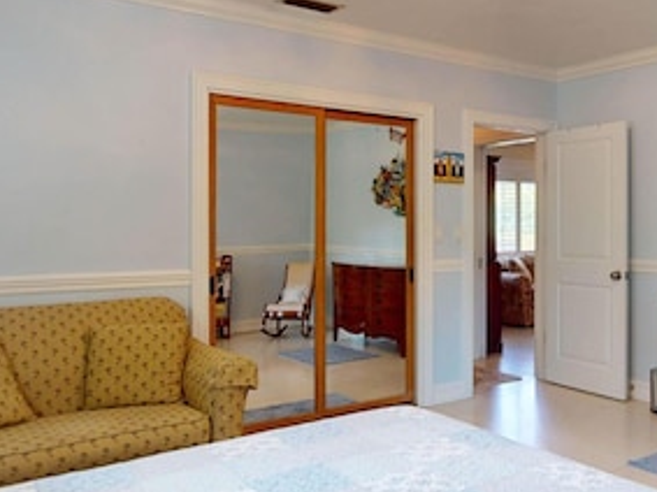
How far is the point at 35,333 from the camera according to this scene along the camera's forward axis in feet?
11.8

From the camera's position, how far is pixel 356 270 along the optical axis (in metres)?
4.73

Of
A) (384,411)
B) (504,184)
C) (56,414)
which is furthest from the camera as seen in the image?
(504,184)

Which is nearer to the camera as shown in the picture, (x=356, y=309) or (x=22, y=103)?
(x=22, y=103)

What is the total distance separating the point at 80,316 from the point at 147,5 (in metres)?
1.66

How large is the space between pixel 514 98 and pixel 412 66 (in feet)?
3.14

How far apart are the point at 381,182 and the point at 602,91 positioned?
6.16ft

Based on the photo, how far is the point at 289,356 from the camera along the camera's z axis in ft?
15.2

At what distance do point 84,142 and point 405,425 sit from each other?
238 centimetres

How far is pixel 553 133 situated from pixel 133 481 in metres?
4.22

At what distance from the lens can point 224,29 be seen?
417 cm

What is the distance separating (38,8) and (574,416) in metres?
3.87

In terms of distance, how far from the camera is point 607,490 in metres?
1.69

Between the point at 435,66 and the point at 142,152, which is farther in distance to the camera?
the point at 435,66

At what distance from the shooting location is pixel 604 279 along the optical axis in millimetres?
4869

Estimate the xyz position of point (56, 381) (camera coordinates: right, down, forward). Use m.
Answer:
(-1.20, 0.62, 3.54)

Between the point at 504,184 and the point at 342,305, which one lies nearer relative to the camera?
the point at 342,305

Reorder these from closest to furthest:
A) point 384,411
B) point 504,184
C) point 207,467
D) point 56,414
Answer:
point 207,467 < point 384,411 < point 56,414 < point 504,184

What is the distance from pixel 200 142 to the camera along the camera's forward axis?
4095 mm

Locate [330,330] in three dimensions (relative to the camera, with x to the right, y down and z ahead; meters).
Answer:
(0.04, 0.55, 4.66)

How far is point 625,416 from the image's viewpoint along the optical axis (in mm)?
4396

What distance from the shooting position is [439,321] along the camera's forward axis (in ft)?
16.1

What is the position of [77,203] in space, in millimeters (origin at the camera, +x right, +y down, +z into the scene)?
(-1228, -224, 3858)
